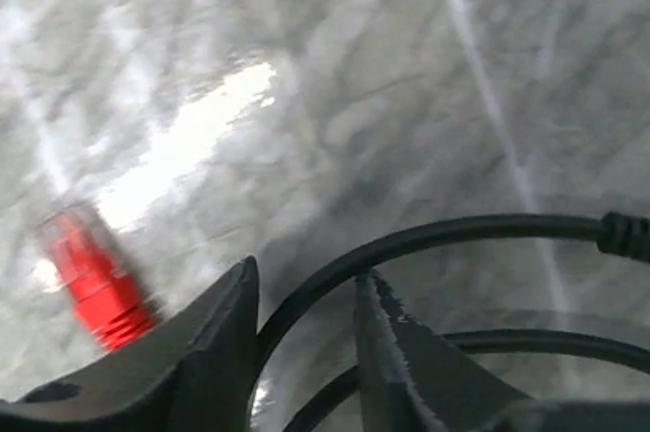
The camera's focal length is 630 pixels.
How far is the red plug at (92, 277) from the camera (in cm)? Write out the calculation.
True size ≈ 1.3 cm
Edges: (69, 291), (120, 263)
Size in the image = sqrt((120 - 69)^2 + (291 - 263)^2) = 58 px
Depth = focal length * true size / size in the image = 630 * 1.3 / 58 = 14.1 cm
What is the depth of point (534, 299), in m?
0.151
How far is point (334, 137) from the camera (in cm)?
14.8
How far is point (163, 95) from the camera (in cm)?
15.0
